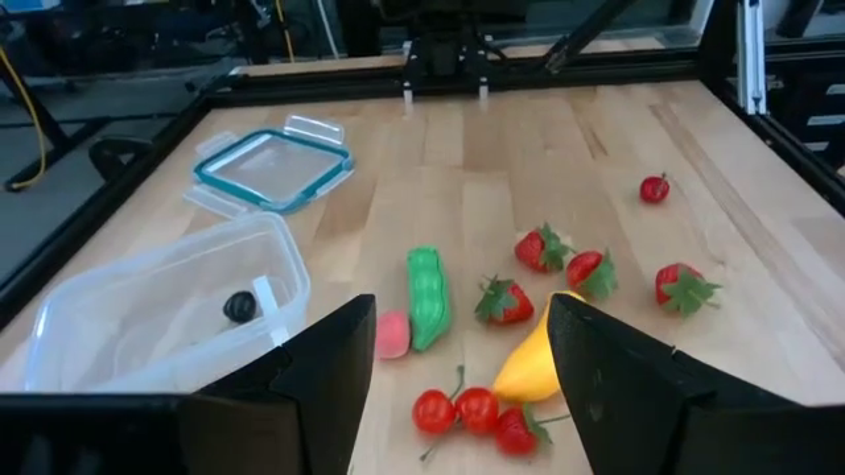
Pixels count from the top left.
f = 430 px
<question>If things can only be pushed rightward in the camera's view, which of the tupperware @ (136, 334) or the green pea pod should be pushed to widen the gap between them?</question>
<answer>the green pea pod</answer>
<question>To line the tupperware up horizontally with the green pea pod in the image, which way should it not slide, left or right?</question>
<answer>left</answer>
